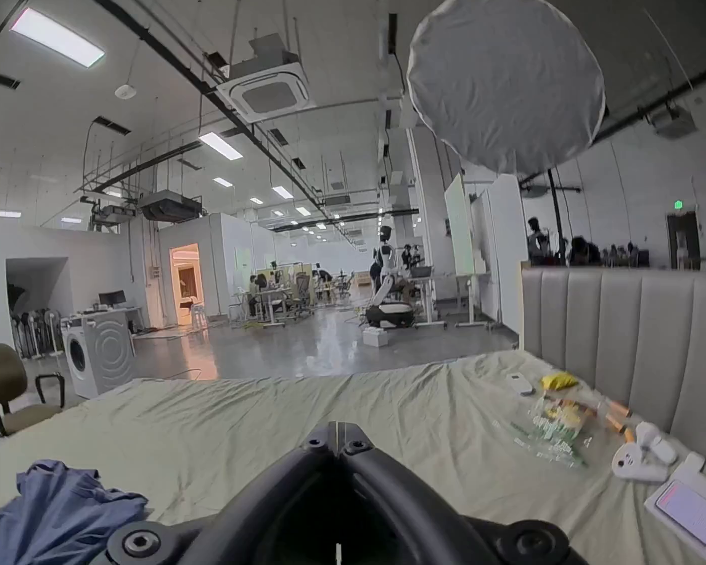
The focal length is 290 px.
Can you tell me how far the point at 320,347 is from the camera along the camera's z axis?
3634 millimetres

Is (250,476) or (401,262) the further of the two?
(401,262)

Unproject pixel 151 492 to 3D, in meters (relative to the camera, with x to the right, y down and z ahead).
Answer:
(-0.382, 0.394, 0.348)

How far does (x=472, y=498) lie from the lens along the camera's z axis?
336 millimetres

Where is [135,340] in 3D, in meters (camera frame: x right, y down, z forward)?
(-5.194, 1.294, 5.424)

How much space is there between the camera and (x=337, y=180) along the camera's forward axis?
329.06 inches

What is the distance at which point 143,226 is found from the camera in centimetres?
647.3

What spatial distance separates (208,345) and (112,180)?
442.2 centimetres

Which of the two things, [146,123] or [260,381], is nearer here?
[260,381]

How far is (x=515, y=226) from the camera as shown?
2.63 metres

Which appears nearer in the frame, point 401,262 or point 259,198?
point 401,262

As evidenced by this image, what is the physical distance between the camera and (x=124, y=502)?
11.10 inches

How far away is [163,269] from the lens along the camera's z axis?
6.83 meters

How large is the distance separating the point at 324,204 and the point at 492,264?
18.256 ft

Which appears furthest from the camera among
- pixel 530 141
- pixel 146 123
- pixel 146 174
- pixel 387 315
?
pixel 146 174

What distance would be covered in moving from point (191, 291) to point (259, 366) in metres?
5.35

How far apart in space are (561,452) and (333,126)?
820.8 centimetres

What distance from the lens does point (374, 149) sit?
8149 mm

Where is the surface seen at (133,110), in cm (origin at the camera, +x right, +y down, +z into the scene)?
(-471.1, -392.9, 429.1)

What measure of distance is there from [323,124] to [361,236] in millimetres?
3280

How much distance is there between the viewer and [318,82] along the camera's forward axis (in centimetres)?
530.3

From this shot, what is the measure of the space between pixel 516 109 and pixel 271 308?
5591 mm

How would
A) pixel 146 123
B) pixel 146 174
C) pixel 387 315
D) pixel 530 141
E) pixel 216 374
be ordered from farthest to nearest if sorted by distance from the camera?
1. pixel 146 174
2. pixel 146 123
3. pixel 387 315
4. pixel 216 374
5. pixel 530 141
